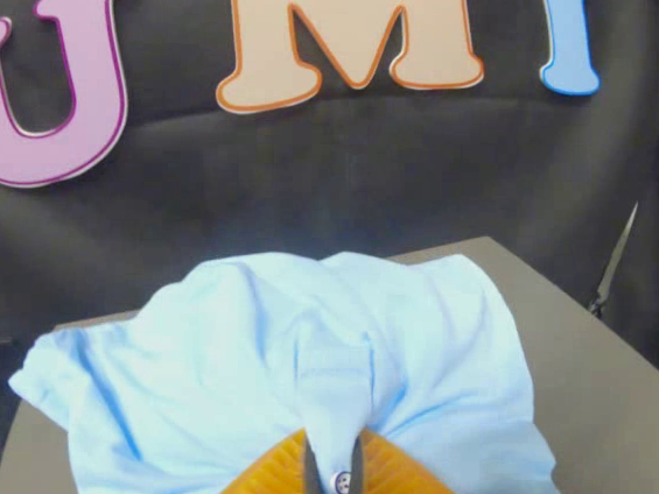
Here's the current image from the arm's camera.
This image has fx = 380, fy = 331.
Along the optical axis, what's the offset from the light blue shirt @ x=237, y=371 to point x=48, y=126?
a: 7.5 inches
b: 30.8 inches
c: 15.2 inches
d: 62.7 inches
a

Tell me the distance from the camera to the black cloth wall @ x=330, y=184.
a: 18.4 inches
b: 2.3 inches
c: 9.2 inches
d: 4.6 inches
a

Do you think point x=277, y=54 or point x=441, y=205 is closer to the camera?
a: point x=441, y=205
b: point x=277, y=54
b

More than 8 inches between the camera and point x=476, y=142?
a: Yes
b: No
a

